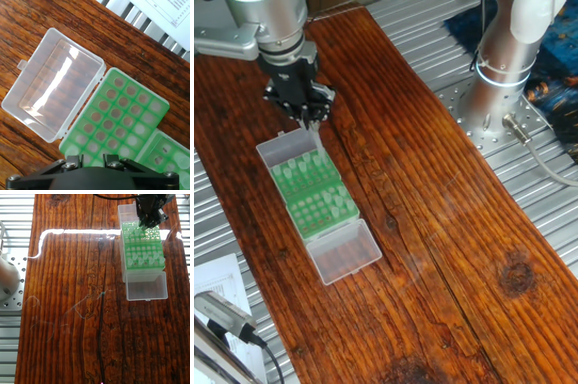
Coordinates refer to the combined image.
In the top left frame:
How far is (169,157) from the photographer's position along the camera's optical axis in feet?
0.949

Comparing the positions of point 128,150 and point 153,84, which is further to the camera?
point 153,84

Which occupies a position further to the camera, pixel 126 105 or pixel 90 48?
pixel 90 48

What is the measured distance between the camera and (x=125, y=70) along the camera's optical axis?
41.9 cm

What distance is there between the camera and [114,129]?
292 mm

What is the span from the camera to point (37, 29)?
0.415 metres

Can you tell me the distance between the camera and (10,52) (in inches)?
16.49

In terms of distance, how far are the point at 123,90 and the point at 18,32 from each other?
235 mm

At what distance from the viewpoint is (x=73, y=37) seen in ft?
1.364

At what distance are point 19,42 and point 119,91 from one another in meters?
0.224

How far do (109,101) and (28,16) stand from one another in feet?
0.760

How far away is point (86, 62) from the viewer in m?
0.416

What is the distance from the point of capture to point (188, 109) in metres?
0.423

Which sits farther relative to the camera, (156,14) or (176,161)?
(156,14)

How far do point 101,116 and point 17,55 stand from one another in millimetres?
215

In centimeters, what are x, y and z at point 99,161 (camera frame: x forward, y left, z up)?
(29.3, -0.6, -8.1)

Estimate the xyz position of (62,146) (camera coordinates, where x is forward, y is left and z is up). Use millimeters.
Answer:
(293, 40, -63)
